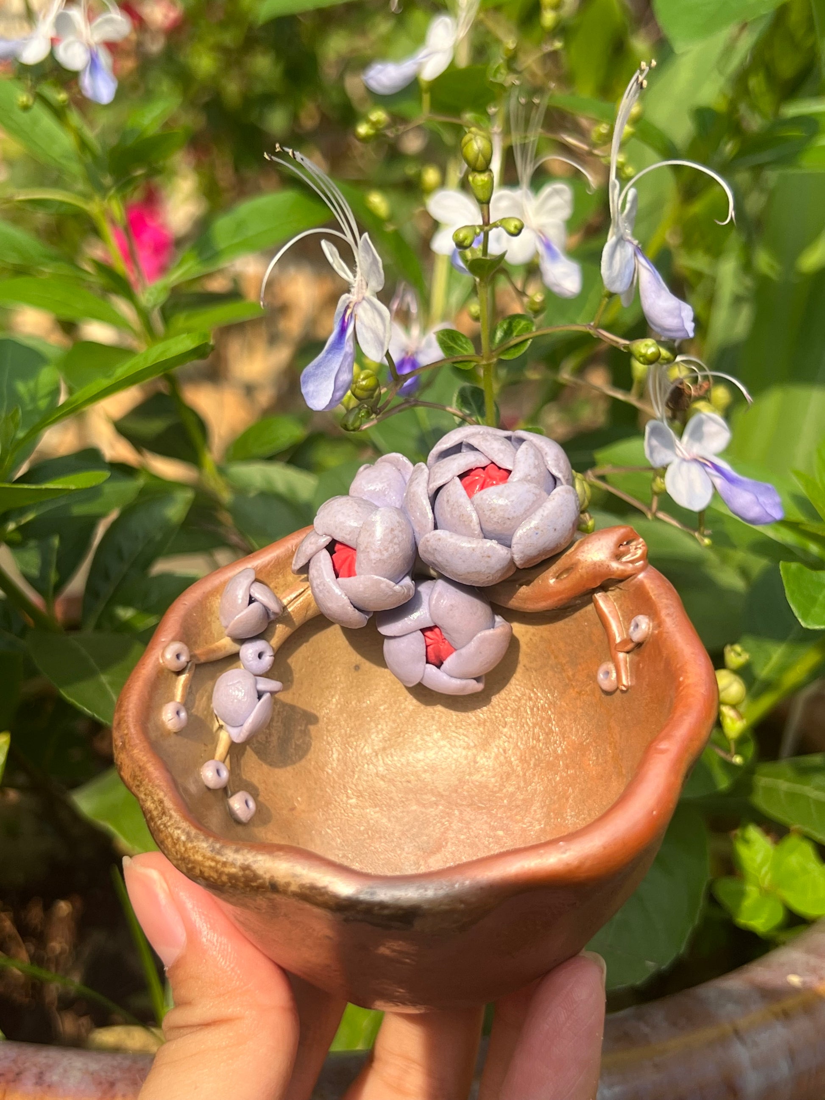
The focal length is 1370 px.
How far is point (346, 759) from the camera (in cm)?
24.2
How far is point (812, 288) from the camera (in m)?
0.33
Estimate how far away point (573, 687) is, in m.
0.23
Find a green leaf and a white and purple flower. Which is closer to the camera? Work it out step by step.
Green leaf: pixel (658, 906), depth ≈ 26.6 cm
White and purple flower: pixel (628, 248), depth ≈ 21.2 cm
Compare the depths: 21.2 < 26.6
Answer: white and purple flower
